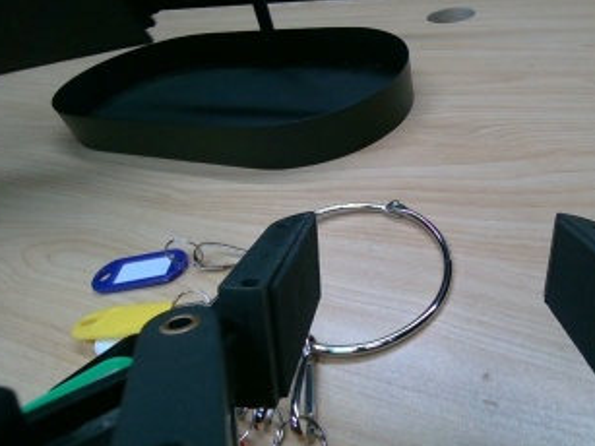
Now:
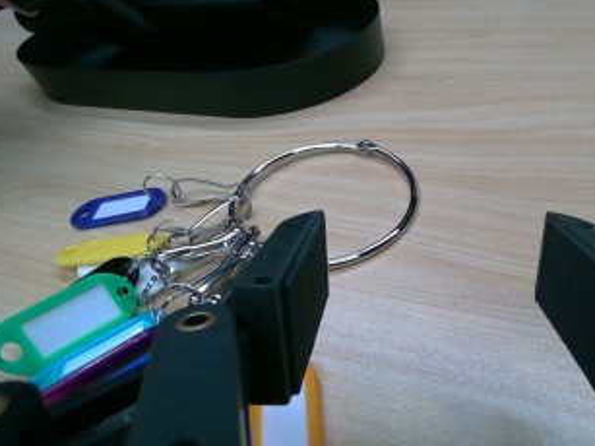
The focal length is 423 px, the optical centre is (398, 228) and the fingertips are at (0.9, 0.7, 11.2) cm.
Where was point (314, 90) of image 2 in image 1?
[342, 140]
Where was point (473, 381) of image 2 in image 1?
out of view
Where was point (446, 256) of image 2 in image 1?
[484, 344]
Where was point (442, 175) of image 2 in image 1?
[478, 243]
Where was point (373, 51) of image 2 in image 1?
[402, 99]
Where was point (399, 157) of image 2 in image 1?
[430, 219]
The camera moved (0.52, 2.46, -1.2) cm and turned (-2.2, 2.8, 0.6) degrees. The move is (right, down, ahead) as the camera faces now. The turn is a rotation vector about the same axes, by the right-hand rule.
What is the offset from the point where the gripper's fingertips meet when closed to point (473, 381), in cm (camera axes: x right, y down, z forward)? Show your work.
Same point in image 1: out of view, so can't triangulate
Estimated depth: about 13.0 cm
Right of the camera = (x - centre x) * depth / focal length = (473 - 398) * 13.0 / 423 = 2.3 cm
Down from the camera = (y - centre y) * depth / focal length = (381 - 228) * 13.0 / 423 = 4.7 cm
From the fingertips = (right, down, depth) - fingertips = (2.3, 4.7, 13.0) - (0.9, 0.7, 11.2) = (1.4, 4.0, 1.8) cm
Between the fingers? no
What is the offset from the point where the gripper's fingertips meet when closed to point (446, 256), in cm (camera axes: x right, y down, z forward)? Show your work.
Same point in image 1: (484, 344)
Lens distortion: small
With the camera's turn undone = (484, 344) rotated by (2.2, -2.8, -0.6) degrees = (463, 325)
Shift in y = 325 - 256 = 69 px
Pixels from centre = 325 - 228 = 97 px
Depth = (focal length * move down - pixels from centre * move ahead) / shift = (423 * 2.46 - 97 * (-1.2)) / 69 = (1040.58 - (-116.4)) / 69 = 1156.98 / 69 = 16.8 cm
Right of the camera = (x - centre x) * depth / focal length = (446 - 398) * 16.8 / 423 = 1.9 cm
Down from the camera = (y - centre y) * depth / focal length = (256 - 228) * 16.8 / 423 = 1.1 cm
From the fingertips = (right, down, depth) - fingertips = (1.9, 1.1, 16.8) - (0.9, 0.7, 11.2) = (1.0, 0.4, 5.6) cm
Between the fingers? no
